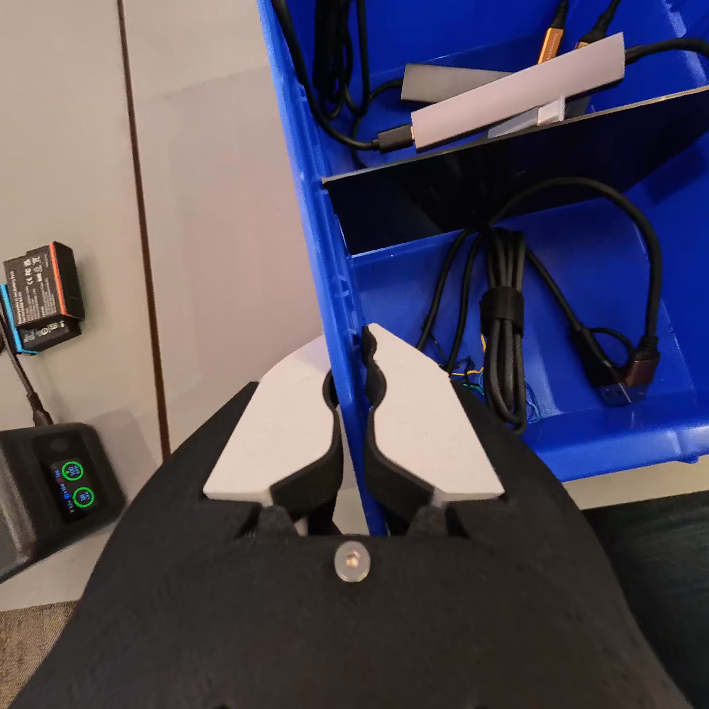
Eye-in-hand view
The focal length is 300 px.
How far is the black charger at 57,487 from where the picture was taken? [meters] 0.174 meters
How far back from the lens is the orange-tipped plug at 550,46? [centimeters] 17.9 centimeters
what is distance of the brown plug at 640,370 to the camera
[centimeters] 16.2 centimeters
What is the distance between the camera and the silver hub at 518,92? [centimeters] 15.9 centimeters
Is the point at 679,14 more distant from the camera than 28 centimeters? no
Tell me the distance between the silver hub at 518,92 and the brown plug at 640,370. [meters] 0.164 meters
